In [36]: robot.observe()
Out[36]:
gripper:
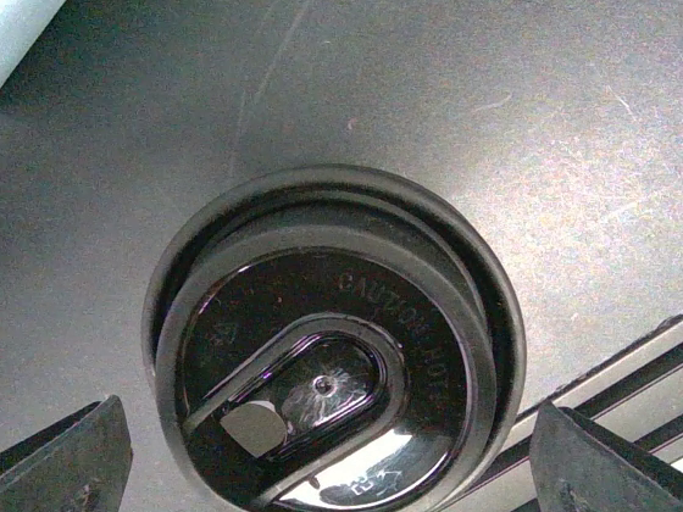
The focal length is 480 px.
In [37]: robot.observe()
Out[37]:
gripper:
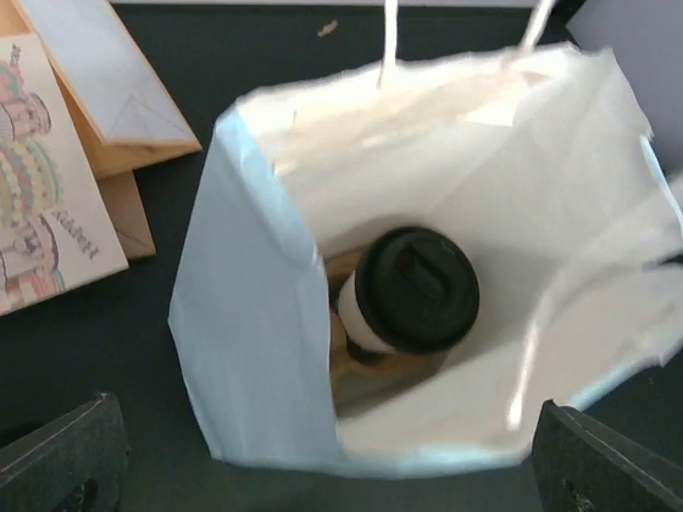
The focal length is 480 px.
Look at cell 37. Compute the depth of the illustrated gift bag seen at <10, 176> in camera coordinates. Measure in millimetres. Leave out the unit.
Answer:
346
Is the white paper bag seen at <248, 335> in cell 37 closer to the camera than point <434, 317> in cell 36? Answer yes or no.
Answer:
No
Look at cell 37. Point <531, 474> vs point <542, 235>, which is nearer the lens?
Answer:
point <542, 235>
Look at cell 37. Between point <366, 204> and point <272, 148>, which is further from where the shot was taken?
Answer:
point <366, 204>
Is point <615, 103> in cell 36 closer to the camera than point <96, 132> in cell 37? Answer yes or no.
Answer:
Yes
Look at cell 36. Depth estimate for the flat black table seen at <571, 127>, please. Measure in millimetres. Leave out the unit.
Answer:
184
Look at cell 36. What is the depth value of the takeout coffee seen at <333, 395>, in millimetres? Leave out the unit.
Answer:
101
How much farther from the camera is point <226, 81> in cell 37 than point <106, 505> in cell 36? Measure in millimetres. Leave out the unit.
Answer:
420
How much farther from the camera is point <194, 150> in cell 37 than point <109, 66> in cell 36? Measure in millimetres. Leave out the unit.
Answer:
265
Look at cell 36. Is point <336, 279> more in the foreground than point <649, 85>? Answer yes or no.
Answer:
Yes
